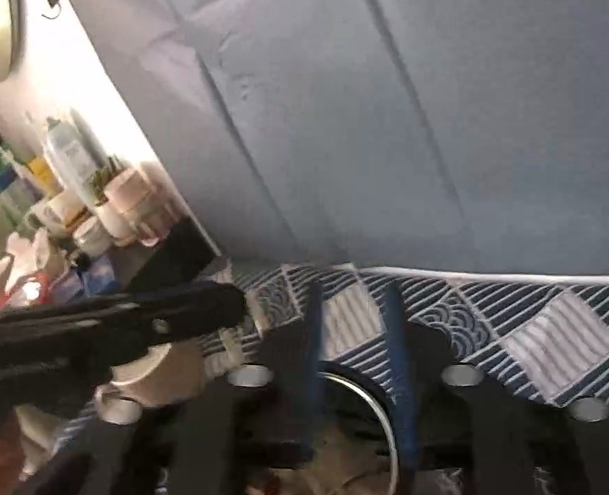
what is distance of the point at (402, 242) to the camera
I need it in inches. Just the number. 15.8
Next, the distance between the point at (402, 242) and the point at (435, 7). I need it in inches. Just the number. 9.0
camera distance: the point at (36, 200) less than the point at (596, 209)? No
the camera and the point at (169, 272) more than 50 in apart? No
How much distance separates the camera from the point at (91, 459)? I need it in inches. Just the number. 2.4
